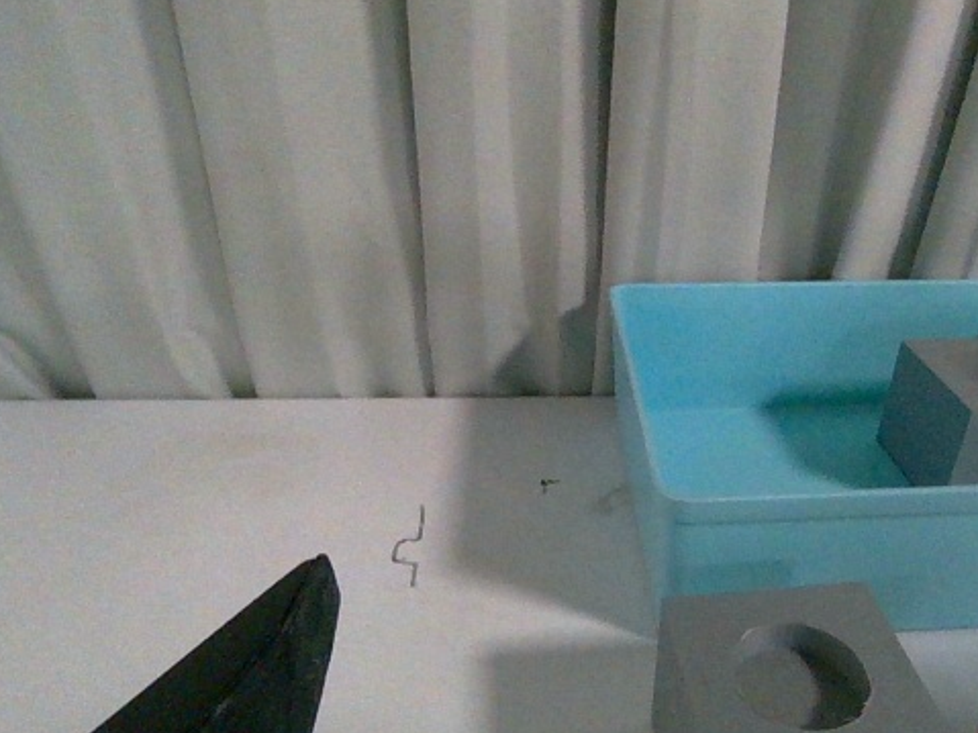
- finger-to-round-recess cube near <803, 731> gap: 22.1 cm
